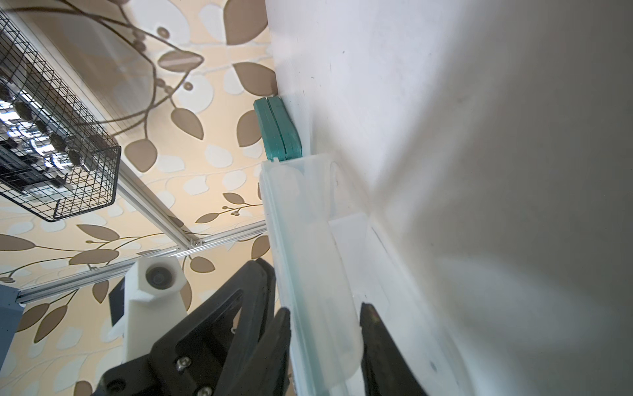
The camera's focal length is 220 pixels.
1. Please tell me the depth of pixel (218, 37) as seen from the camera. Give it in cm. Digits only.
39.7
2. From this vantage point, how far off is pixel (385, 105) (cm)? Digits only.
9.8
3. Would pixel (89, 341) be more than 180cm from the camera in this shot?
no
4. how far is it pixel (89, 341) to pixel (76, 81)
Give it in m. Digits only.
0.762
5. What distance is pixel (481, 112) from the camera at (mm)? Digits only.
60
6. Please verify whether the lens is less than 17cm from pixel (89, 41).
no
